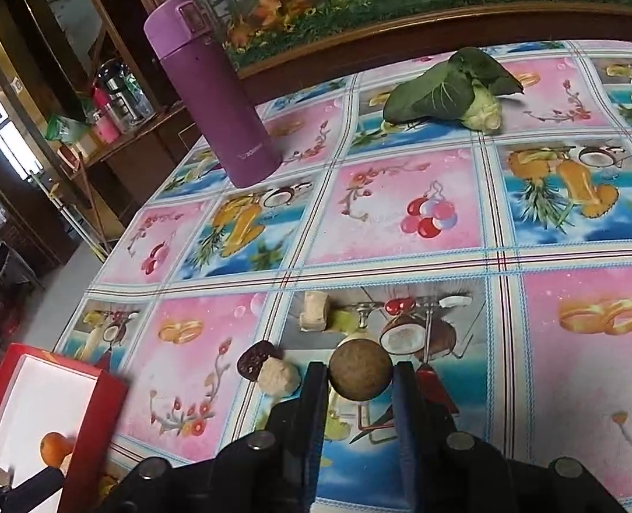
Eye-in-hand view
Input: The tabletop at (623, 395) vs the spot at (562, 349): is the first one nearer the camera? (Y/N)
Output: Y
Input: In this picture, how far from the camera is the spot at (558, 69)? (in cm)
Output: Relative to the camera, the spot at (558, 69) sits at a depth of 29.4 cm.
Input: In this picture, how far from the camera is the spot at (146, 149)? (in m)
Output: The estimated depth of the spot at (146, 149) from the camera is 1.388 m.
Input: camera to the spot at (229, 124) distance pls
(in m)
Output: The spot at (229, 124) has a depth from the camera of 0.349 m.
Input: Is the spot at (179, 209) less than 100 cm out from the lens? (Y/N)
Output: Y
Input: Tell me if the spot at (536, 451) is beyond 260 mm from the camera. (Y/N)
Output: N
